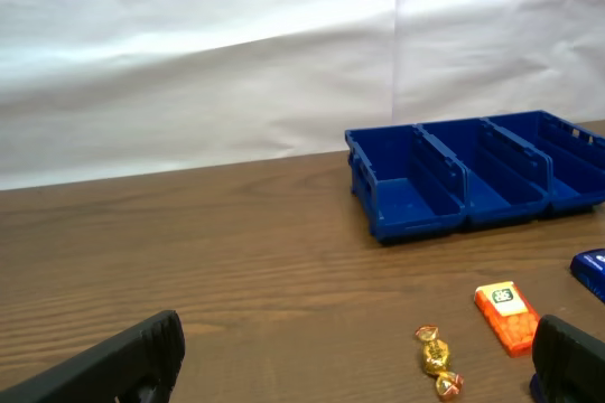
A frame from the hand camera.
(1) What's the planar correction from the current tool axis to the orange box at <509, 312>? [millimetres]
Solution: Go 120 mm to the right and 140 mm down.
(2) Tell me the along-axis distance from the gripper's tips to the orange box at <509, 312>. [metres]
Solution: 0.163 m from the fingertips.
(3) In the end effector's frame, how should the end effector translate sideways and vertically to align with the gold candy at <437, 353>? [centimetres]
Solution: The in-plane displacement from the gripper axis to the gold candy at <437, 353> amounts to 5.7 cm to the right and 14.7 cm down.
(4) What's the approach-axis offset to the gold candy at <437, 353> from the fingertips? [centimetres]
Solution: Approx. 12.5 cm.
